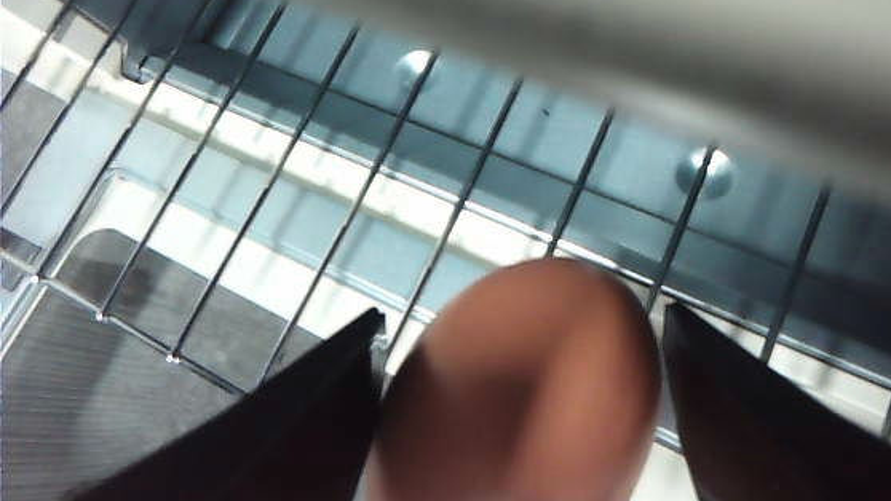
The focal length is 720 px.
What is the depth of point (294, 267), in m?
0.215
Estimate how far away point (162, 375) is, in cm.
24.4
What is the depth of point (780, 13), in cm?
13.0
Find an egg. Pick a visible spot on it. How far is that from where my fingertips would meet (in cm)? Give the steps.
Where the fingertips would meet: pixel (529, 328), depth ~ 12.3 cm
Egg: pixel (519, 420), depth ~ 10.1 cm
Forward = object depth - fingertip depth = 10.1 - 12.3 = -2.2 cm
Right of the fingertips ~ -0.2 cm
Down from the fingertips ~ 0.7 cm
Total distance = sqrt(forward**2 + right**2 + down**2) = sqrt((-2.2)**2 + (-0.2)**2 + 0.7**2) = 2.3 cm
